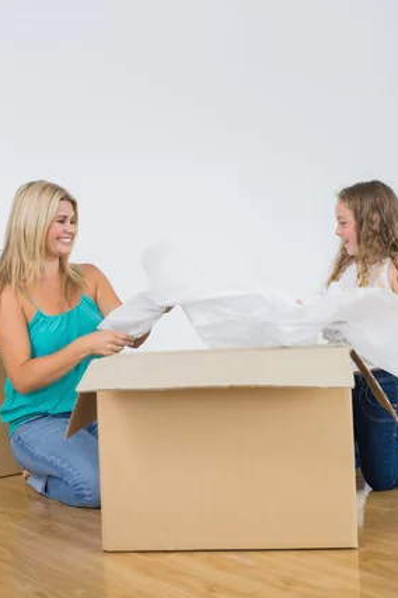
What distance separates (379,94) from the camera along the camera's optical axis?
3.63 meters

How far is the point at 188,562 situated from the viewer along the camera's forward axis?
1.40 meters

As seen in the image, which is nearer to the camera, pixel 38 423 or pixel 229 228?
pixel 38 423

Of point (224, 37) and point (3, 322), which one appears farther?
point (224, 37)

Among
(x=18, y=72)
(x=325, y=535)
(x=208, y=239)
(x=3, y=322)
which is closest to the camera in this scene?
(x=325, y=535)

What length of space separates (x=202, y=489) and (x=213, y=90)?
2531mm

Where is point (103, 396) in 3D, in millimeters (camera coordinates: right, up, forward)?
(-159, -161, 1449)

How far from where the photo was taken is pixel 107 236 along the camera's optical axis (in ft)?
11.1

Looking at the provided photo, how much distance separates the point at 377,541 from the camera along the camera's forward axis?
4.80 ft

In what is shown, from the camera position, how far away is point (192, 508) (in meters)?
1.45

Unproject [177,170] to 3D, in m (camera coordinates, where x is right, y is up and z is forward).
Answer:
(-0.09, 0.52, 3.56)

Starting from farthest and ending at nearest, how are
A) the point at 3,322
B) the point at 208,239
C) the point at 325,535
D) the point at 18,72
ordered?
the point at 208,239 → the point at 18,72 → the point at 3,322 → the point at 325,535

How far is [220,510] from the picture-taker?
1.44 metres

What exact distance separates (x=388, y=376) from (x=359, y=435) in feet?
0.45

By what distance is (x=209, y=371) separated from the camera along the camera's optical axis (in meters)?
1.36

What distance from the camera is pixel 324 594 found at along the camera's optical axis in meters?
1.21

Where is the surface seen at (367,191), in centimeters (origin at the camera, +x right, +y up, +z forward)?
(40, 25, 207)

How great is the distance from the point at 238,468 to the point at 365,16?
8.86 ft

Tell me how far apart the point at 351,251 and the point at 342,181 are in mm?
1688

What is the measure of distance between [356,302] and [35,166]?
1.91m

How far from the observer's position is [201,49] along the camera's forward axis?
3644mm

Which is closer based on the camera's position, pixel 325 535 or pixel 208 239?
pixel 325 535

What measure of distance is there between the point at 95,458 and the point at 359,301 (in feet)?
2.18
